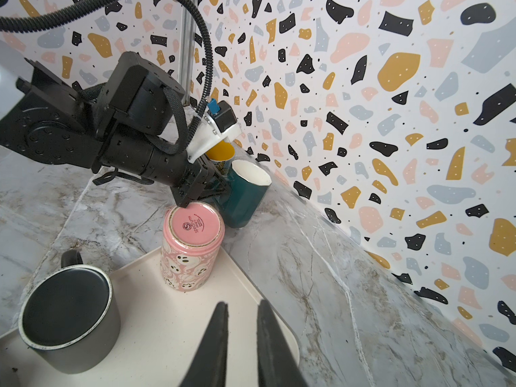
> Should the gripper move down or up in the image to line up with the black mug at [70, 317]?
down
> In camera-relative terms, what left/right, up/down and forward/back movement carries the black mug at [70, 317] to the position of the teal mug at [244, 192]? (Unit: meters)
0.180 to the right, 0.113 up and 0.176 forward
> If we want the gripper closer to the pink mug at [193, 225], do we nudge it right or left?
left
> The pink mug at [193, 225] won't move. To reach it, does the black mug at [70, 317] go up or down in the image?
up
